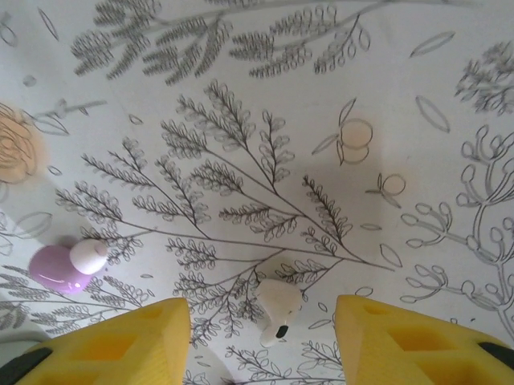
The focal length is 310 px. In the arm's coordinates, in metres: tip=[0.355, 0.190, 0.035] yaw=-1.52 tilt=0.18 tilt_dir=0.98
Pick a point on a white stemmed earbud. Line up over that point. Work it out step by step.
White stemmed earbud: pixel (279, 297)
Going straight down, the gripper lands at: (270, 270)
Gap right in the picture ≈ 0.003 m
Gap up in the picture ≈ -0.006 m
Picture right, in the arm's axes = (cos(yaw), sin(yaw)) = (cos(-1.52), sin(-1.52)) = (0.051, -0.999)
Picture up, in the arm's axes = (-sin(yaw), cos(yaw)) = (0.999, 0.051)
Move = gap right · picture right + gap up · picture up = 0.003 · (0.051, -0.999) + (-0.006) · (0.999, 0.051) = (-0.006, -0.003) m
Goal = tip + move = (0.355, 0.190) + (-0.006, -0.003) = (0.349, 0.187) m
Length of the move = √((-0.006)² + (-0.003)²) = 0.007 m
Lined up already (within 0.02 m)? 0.007 < 0.02, so yes
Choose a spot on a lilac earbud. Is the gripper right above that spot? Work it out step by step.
Lilac earbud: pixel (63, 269)
Going straight down, the gripper lands at: (270, 270)
Gap right in the picture ≈ -0.073 m
Gap up in the picture ≈ 0.004 m
Picture right, in the arm's axes = (cos(yaw), sin(yaw)) = (cos(-1.52), sin(-1.52)) = (0.051, -0.999)
Picture up, in the arm's axes = (-sin(yaw), cos(yaw)) = (0.999, 0.051)
Move = gap right · picture right + gap up · picture up = -0.073 · (0.051, -0.999) + 0.004 · (0.999, 0.051) = (0.000, 0.073) m
Goal = tip + move = (0.355, 0.190) + (0.000, 0.073) = (0.355, 0.263) m
Length of the move = √(0.000² + 0.073²) = 0.073 m
Lined up (within 0.02 m)? 0.073 ≥ 0.02, so no
